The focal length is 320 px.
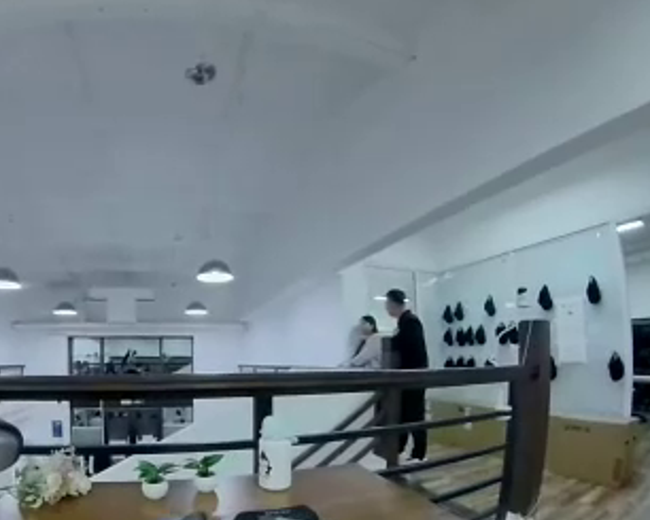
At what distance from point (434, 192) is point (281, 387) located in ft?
6.67

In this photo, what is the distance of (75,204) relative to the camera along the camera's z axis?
3373mm

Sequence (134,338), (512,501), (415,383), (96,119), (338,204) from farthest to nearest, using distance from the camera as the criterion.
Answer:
(134,338), (338,204), (96,119), (512,501), (415,383)

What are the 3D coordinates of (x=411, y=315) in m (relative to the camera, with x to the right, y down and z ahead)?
(0.782, 0.468, 2.954)

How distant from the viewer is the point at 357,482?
71.2cm

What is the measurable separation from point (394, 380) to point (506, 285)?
3330 millimetres

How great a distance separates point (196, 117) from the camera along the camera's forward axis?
9.840ft

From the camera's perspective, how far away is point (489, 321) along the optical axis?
13.122ft

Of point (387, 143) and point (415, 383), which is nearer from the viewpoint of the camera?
point (415, 383)

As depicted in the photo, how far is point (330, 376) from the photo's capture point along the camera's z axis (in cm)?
106.1

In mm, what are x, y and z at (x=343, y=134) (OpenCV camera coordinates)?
(220, -1327, 3588)

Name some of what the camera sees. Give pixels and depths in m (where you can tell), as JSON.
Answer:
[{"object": "white bottle", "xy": [277, 457], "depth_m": 0.657}, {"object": "table", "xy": [411, 499], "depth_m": 0.613}, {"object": "dark glasses case", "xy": [277, 518]}]

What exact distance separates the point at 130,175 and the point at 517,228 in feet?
14.34

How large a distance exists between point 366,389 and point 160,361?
5.77m

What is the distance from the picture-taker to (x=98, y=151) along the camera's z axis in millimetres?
2917

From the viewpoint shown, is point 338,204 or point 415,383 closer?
point 415,383

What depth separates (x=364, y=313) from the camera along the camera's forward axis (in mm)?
4069

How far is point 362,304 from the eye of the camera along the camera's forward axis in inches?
161.09
